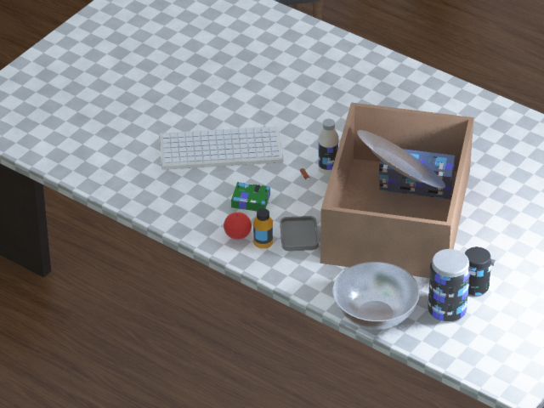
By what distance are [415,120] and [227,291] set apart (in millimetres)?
1304

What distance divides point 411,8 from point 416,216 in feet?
7.659

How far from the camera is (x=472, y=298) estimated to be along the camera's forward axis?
502.2 cm

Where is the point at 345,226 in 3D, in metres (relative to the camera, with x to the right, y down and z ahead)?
(0.169, 0.052, 5.023)

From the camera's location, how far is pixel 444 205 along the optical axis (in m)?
5.264

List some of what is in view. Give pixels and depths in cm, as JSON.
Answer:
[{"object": "bowl", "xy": [376, 294], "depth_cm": 502.0}, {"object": "jar", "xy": [449, 285], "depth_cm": 488.4}]

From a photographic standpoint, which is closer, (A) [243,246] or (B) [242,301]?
(A) [243,246]

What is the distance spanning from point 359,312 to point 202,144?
0.697 m

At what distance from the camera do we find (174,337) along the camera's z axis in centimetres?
626.0

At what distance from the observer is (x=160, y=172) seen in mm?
5363

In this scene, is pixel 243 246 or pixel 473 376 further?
pixel 243 246

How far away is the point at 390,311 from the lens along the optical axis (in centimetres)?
498.5

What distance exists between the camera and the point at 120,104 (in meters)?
5.568

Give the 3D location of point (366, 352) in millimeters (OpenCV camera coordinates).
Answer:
(270, 422, 6211)

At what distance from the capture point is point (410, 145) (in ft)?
17.499

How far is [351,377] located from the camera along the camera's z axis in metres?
6.135

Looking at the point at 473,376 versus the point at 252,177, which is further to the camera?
the point at 252,177

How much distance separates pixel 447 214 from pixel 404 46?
2133mm
